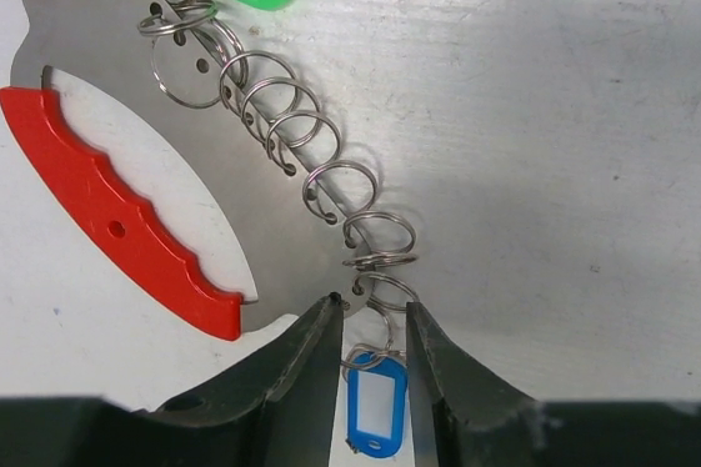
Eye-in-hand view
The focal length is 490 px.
- If the arm must stay on the far side of the red grip at column 114, row 197 from the blue tag at column 376, row 403, which side of the red grip at column 114, row 197 should it be on, right or left?
- left
- Suppose the red grip at column 114, row 197 was the goal and the gripper had been traveling to the left as the camera sees it. Has it stopped short or overshot?
- stopped short
